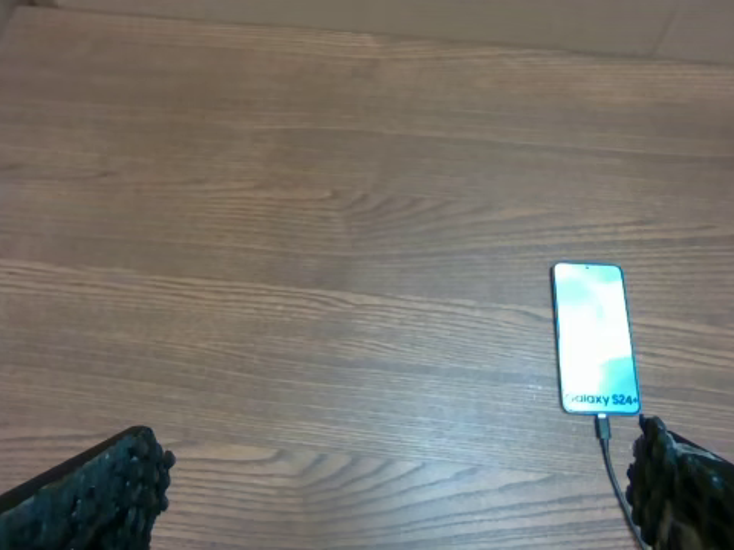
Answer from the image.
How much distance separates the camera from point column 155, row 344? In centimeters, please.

The camera is 51.1 cm from point column 155, row 344.

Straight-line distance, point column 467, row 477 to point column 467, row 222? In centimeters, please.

Close to 26.7 cm.

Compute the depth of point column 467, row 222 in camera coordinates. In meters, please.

I'd say 0.553 m.

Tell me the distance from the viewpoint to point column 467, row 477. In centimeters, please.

It's roughly 44.9 cm from the lens.

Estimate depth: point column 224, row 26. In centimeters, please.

68.3 cm, roughly.

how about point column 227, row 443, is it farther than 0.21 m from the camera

Yes.

